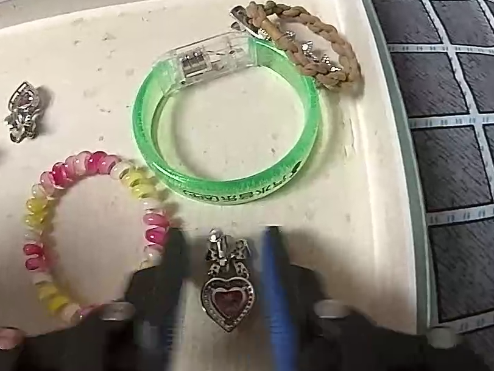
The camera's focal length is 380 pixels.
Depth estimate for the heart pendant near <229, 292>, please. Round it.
around 12 centimeters

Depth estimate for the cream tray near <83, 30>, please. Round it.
around 20 centimeters

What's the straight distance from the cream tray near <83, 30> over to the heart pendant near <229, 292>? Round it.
around 17 centimeters

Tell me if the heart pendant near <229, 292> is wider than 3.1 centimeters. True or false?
false

